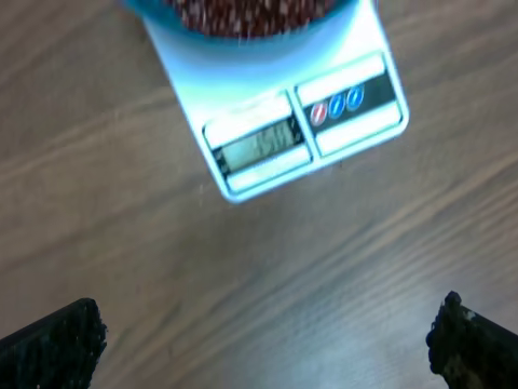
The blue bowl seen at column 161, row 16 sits 19.6 centimetres from the camera.
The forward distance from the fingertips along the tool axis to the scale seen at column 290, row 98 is 18.9 centimetres.
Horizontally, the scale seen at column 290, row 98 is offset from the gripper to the right.
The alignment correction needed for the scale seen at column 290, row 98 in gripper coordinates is 1.2 centimetres right and 2.3 centimetres up.
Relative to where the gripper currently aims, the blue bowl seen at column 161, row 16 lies 6.3 centimetres left and 7.6 centimetres up.
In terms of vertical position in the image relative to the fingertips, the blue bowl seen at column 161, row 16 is further up.
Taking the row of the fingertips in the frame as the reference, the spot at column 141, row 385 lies below it.
